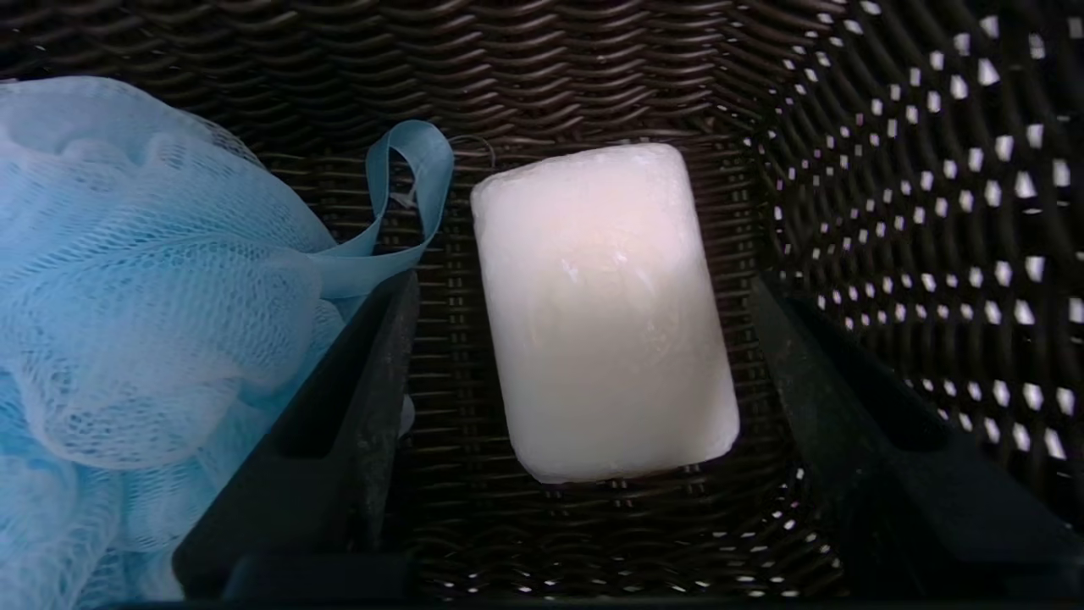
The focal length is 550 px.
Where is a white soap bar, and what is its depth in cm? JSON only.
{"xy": [605, 308], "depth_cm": 14.1}
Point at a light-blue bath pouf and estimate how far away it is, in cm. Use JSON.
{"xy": [135, 288], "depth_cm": 8.6}
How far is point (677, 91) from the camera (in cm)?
16.6
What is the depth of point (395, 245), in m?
0.172
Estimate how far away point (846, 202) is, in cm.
14.0
